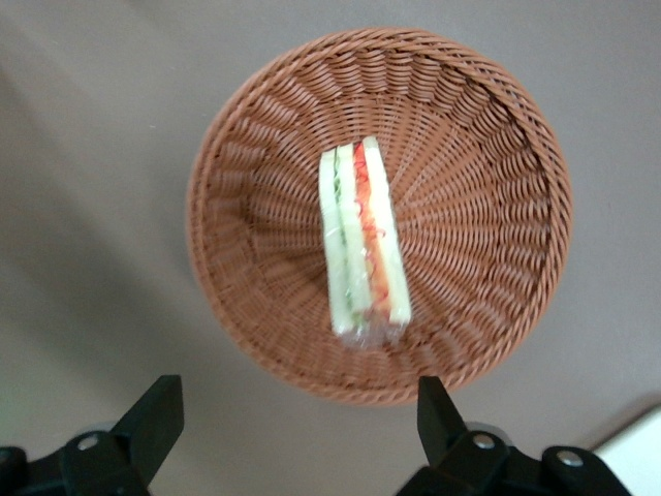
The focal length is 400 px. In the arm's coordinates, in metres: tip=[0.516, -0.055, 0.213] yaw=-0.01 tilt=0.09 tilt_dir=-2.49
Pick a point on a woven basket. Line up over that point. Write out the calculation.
Woven basket: pixel (476, 167)
Going straight down, the gripper lands at: (324, 297)
Error right in the image: about 0.118 m
Error up in the image: about 0.082 m
Image right, in the arm's axes = (cos(yaw), sin(yaw)) = (cos(-0.01), sin(-0.01)) = (1.000, -0.010)
Image up, in the arm's axes = (-sin(yaw), cos(yaw)) = (0.010, 1.000)
Move = error right * image right + error up * image up = 0.118 * (1.000, -0.010) + 0.082 * (0.010, 1.000) = (0.119, 0.081) m
Target = tip + move = (0.516, -0.055) + (0.119, 0.081) = (0.635, 0.026) m
Distance to move = sqrt(0.119^2 + 0.081^2) = 0.144 m
Lined up before the move (within 0.02 m)? 0.144 >= 0.02, so no
